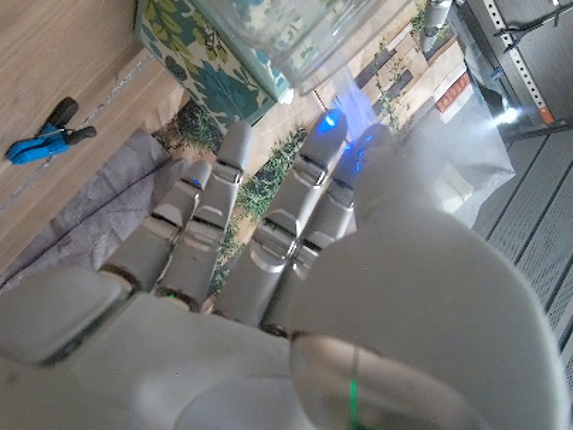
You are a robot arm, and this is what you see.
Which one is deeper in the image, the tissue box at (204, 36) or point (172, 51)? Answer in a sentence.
Between the tissue box at (204, 36) and point (172, 51), the one that lies farther from the camera is point (172, 51).
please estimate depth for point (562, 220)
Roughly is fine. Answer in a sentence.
From the viewpoint of this photo, point (562, 220) is 168 cm away.
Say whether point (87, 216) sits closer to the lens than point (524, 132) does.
Yep
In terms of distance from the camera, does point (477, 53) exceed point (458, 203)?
Yep
